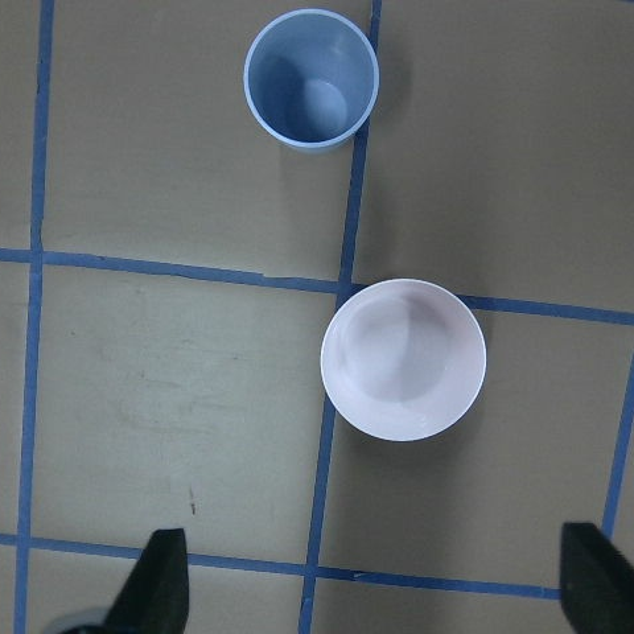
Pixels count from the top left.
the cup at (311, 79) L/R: left
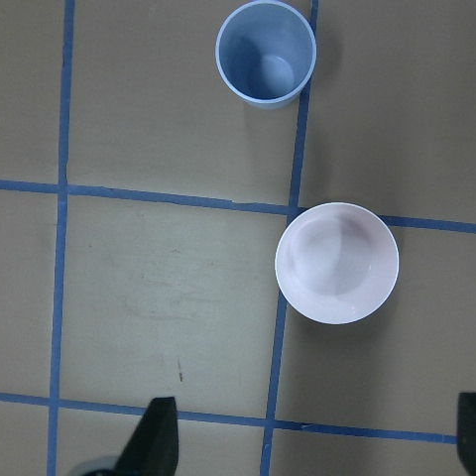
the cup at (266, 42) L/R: left
